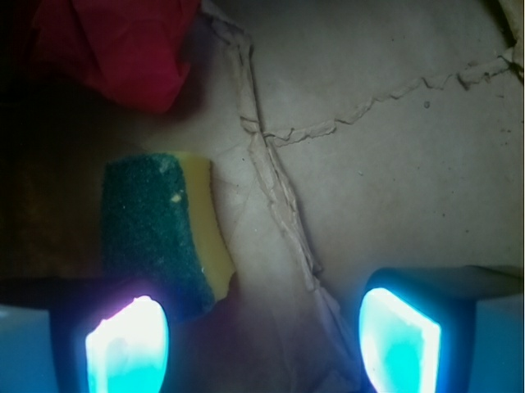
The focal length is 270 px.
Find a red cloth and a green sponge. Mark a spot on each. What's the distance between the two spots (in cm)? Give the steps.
Red cloth: at (115, 48), depth ≈ 6.9 cm
Green sponge: at (158, 232), depth ≈ 7.8 cm
Difference across the image ≈ 5.1 cm
Depth difference = 7.8 - 6.9 = 0.9 cm
Straight-line distance = sqrt(difference across the image^2 + depth difference^2) = sqrt(5.1^2 + 0.9^2) = 5.2 cm
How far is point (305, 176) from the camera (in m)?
0.101
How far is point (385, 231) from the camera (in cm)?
9.6
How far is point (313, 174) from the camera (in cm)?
10.0
